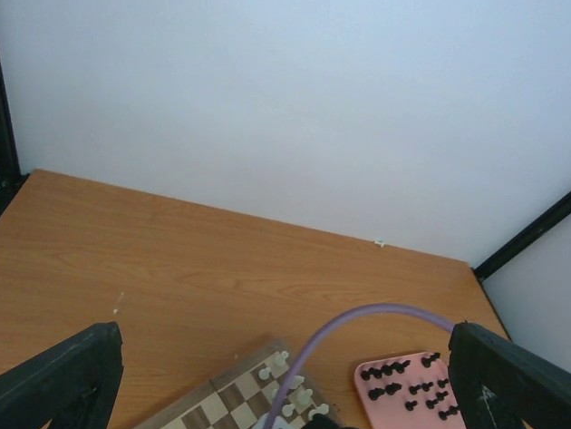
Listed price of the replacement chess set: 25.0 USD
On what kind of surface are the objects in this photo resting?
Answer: The objects are resting on a brown tabletop with a wood-grain finish.
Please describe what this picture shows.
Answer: The picture shows a wood-grain table against a pale wall, with a partly visible chessboard holding light pieces, a pink tray of dark pieces, a curved purple cable or tube, and dark gripper fingers at the lower edges.
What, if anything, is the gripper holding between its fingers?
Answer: The gripper does not appear to be holding anything between its fingers.
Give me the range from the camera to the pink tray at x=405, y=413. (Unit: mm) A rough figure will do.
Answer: ~616 mm
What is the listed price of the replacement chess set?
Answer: The listed price of the replacement chess set is 25.0 USD.
